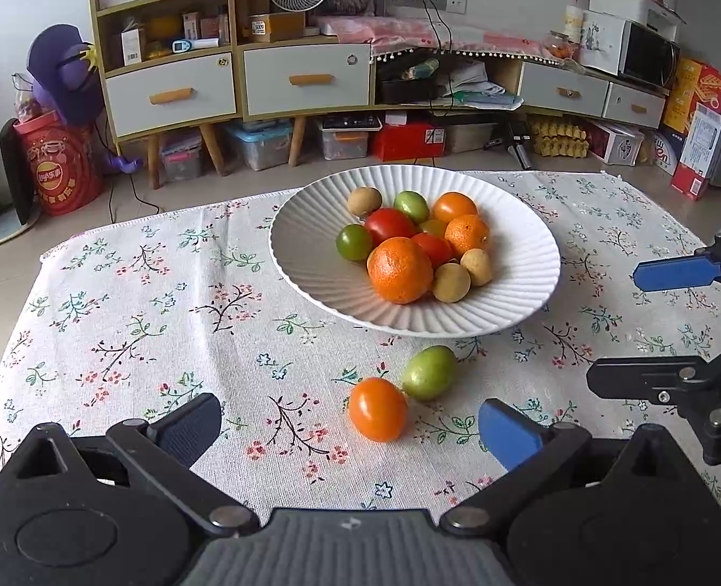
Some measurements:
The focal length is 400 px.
The direct distance between point (x=88, y=304) and the orange tomato at (x=377, y=408) works out to 9.6 in.
The floral tablecloth at (x=146, y=315) lies at roughly 10.4 in from the camera.
Between the white ribbed plate at (x=525, y=240) and point (x=525, y=12), the one that comes first in depth is the white ribbed plate at (x=525, y=240).
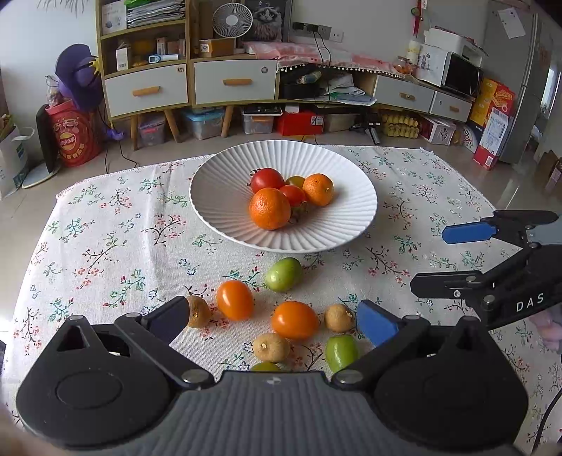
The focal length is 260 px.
The direct distance between the flowered tablecloth at (x=105, y=246) and the white ribbed plate at (x=218, y=196) works out to 5.7 in.
The white ribbed plate at (x=218, y=196) lies at roughly 11.2 in from the camera.
Between point (x=107, y=49) and the flowered tablecloth at (x=105, y=246), the one that comes first in depth is the flowered tablecloth at (x=105, y=246).
